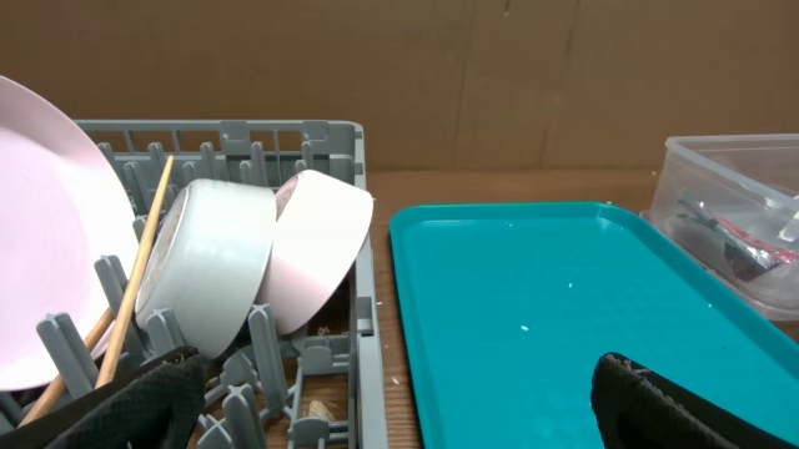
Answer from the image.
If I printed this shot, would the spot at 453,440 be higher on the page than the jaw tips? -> No.
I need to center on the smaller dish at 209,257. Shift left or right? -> Left.
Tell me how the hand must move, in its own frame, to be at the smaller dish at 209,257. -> 4.1 in to the left, 1.6 in down, 4.7 in forward.
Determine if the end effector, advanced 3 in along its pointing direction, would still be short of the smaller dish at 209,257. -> Yes.
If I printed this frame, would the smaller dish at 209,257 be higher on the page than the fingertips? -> Yes.
